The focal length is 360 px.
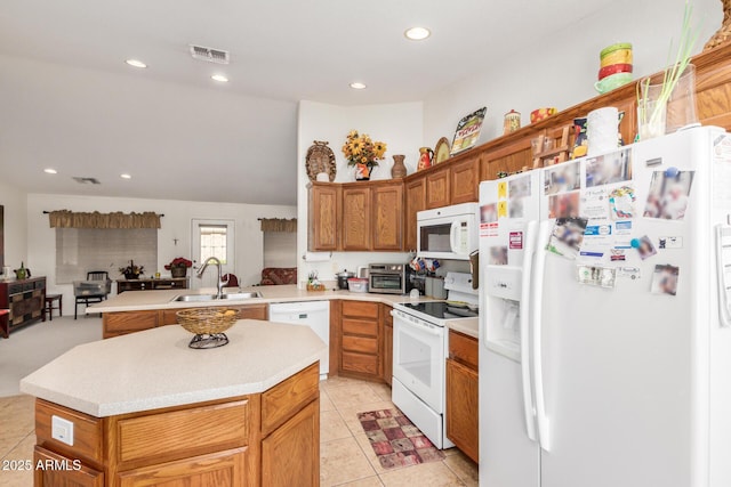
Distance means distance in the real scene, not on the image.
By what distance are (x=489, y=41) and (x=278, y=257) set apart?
661 centimetres

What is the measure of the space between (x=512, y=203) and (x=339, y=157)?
9.28ft

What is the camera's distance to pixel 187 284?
23.8 ft

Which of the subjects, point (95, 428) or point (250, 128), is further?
point (250, 128)

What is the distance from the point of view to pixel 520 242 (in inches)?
62.6

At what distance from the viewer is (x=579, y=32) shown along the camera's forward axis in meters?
2.34

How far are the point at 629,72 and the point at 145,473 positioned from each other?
8.62 ft

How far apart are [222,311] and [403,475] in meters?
1.45

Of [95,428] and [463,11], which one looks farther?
[463,11]

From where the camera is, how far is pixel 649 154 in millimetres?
1082

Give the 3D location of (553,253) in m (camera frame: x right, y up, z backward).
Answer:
(0.72, -0.04, -1.37)

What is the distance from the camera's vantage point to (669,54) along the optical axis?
1.82m

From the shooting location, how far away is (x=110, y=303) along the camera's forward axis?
120 inches

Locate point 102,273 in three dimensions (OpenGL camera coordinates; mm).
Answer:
(-5082, -573, -6926)

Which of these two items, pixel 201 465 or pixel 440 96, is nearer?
pixel 201 465

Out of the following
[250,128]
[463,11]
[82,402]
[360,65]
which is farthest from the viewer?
[250,128]

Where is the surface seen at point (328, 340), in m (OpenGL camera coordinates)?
(-0.37, -0.97, -3.59)

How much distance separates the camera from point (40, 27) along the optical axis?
2656 millimetres

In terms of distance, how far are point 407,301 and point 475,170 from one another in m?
1.25

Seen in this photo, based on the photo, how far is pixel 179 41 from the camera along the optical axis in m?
2.80

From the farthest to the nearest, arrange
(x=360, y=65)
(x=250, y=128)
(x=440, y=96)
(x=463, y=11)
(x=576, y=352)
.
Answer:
(x=250, y=128) > (x=440, y=96) > (x=360, y=65) > (x=463, y=11) > (x=576, y=352)

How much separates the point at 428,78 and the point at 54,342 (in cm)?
605

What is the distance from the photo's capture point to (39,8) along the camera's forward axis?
2391 mm
